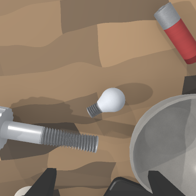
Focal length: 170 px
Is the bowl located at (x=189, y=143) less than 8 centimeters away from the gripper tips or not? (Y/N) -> N
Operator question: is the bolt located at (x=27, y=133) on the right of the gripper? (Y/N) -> N
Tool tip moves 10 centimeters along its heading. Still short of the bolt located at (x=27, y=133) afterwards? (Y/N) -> N
